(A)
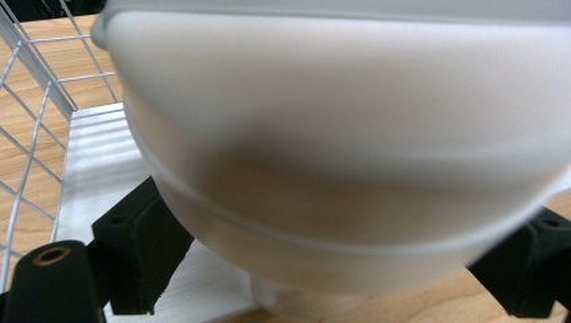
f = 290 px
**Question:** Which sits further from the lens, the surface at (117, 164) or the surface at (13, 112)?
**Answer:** surface at (13, 112)

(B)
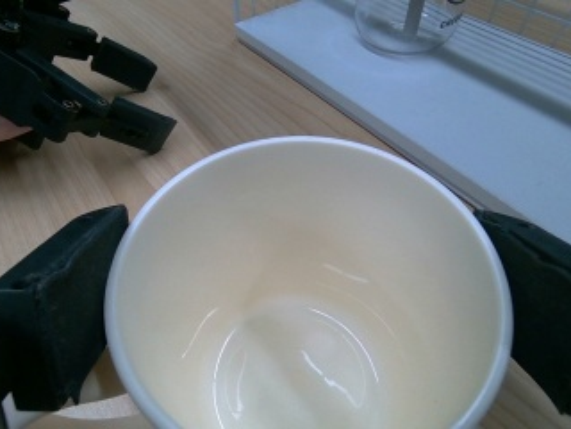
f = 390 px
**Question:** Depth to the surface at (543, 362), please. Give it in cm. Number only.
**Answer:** 7.5

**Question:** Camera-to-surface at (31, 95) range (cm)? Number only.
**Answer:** 17.2

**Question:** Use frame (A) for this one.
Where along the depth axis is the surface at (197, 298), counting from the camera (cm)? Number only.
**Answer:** 12.6

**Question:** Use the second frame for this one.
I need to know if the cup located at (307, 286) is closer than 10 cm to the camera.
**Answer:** nope

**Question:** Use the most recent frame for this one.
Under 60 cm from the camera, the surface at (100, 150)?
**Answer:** yep

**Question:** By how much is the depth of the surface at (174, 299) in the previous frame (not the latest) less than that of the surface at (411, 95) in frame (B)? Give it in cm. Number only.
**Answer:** 12.2

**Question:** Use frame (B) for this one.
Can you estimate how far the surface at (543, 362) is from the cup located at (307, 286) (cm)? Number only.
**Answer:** 7.1

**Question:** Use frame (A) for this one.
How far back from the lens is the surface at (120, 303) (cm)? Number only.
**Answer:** 7.1

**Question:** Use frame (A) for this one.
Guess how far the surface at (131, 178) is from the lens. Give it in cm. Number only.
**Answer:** 16.2

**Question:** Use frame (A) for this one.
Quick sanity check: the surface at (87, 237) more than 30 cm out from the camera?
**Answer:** nope

